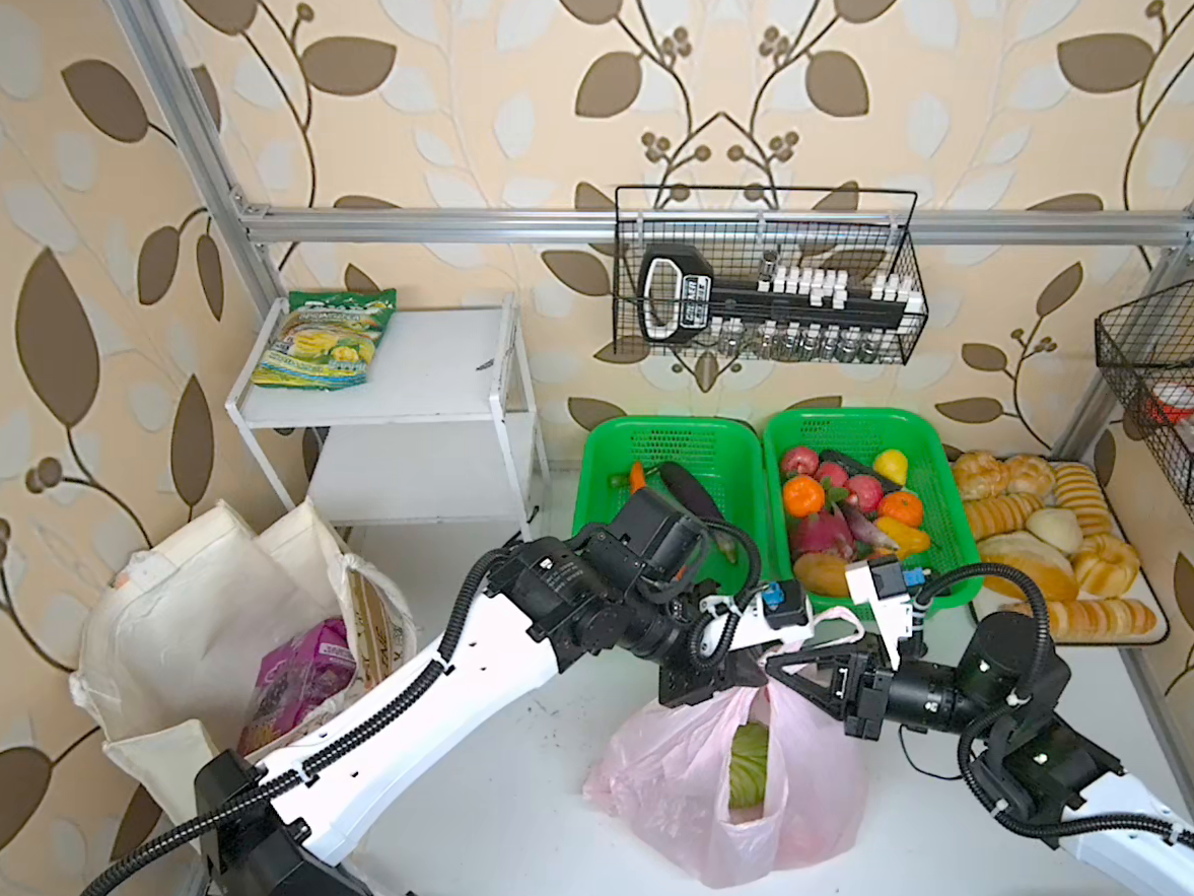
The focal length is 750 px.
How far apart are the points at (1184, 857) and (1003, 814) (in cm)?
11.8
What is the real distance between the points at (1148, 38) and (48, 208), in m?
1.10
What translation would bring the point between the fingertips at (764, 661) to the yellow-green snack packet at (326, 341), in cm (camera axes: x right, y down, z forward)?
-47.4, -33.5, 18.9
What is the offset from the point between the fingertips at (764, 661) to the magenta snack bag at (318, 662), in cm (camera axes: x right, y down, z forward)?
-47.6, 2.9, 17.3
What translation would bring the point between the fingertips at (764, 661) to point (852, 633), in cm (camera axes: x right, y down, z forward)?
7.4, -2.7, -1.9
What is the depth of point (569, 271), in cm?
98.7
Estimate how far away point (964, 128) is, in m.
0.86
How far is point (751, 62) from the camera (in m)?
0.81
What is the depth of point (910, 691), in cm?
61.8
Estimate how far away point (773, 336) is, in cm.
88.3
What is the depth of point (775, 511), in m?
1.05
